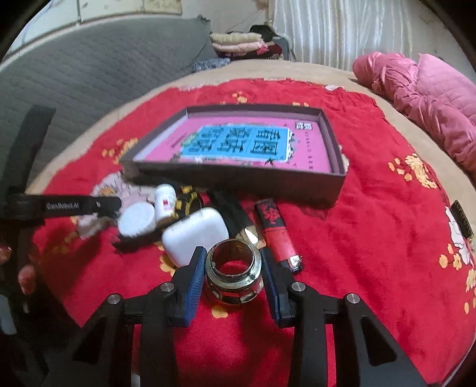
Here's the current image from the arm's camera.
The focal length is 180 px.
To bring the white case near (195, 232) to the red lighter, should the robot move it toward the left or the right side of the image? Answer: Right.
Is the measured width of the red lighter below 40 mm? Answer: Yes.
The red lighter doesn't move. Which way, right or left, does the yellow-black tape measure need to travel in the image to reach it? Answer: Right.
If the red lighter is the reference, is the brass metal fitting farther from the camera or closer? Answer: Closer.
The yellow-black tape measure is where the brass metal fitting needs to go. Does it have to move closer to the camera or farther from the camera? Answer: Farther.
Looking through the camera, how would the brass metal fitting near (233, 275) have to move, left/right, up/down and forward/back, to end up at the white case near (195, 232)? Answer: Left: 32 mm, up: 19 mm and forward: 46 mm.
Is the yellow-black tape measure located up or down from the brass metal fitting, as seen in the picture? Answer: Up.
